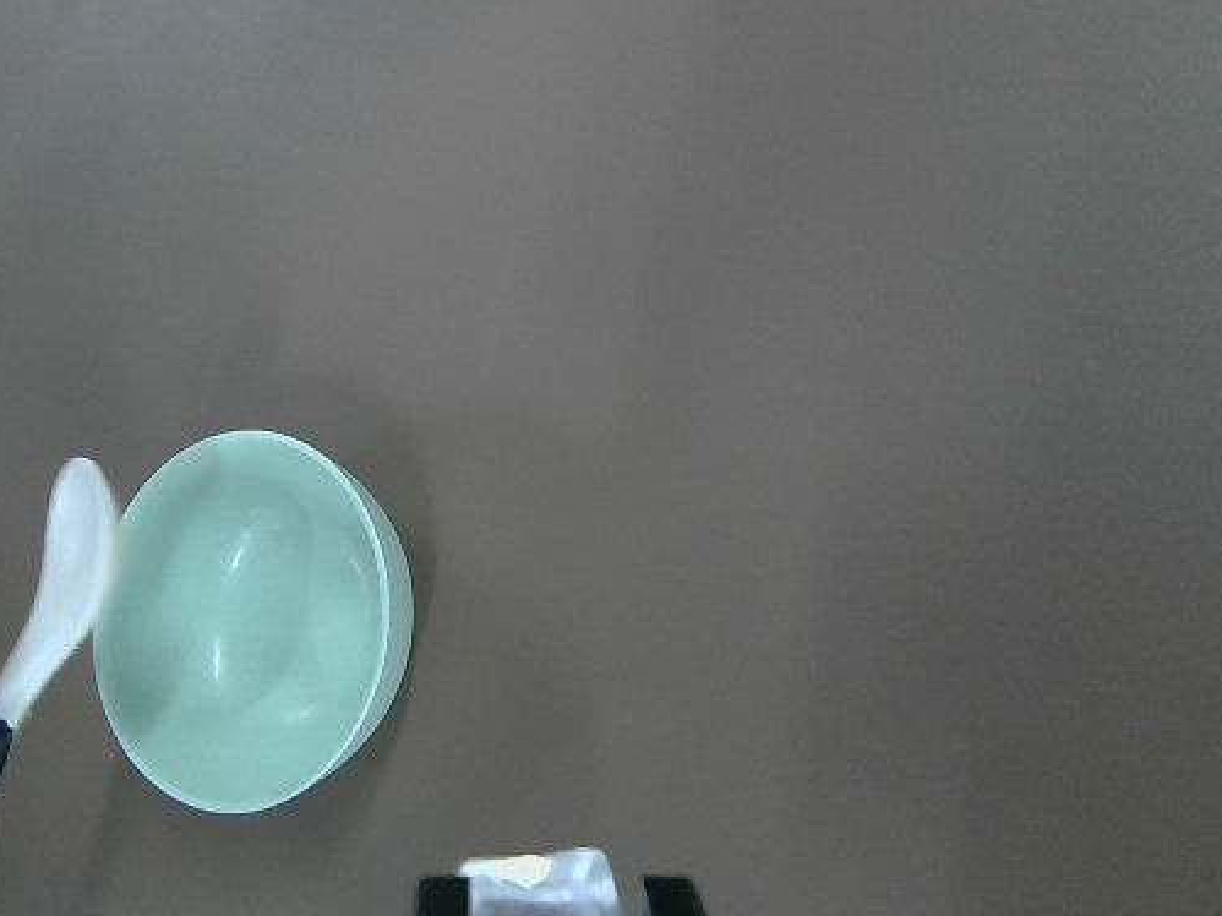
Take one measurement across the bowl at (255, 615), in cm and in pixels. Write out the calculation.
Physical size ≈ 13.2 cm
Opposite edges: (208, 810), (302, 442)
Size in pixels = √((302 − 208)² + (810 − 442)²) = 380 px
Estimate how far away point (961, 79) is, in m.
0.390
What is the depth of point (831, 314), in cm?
39.1
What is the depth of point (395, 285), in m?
0.480
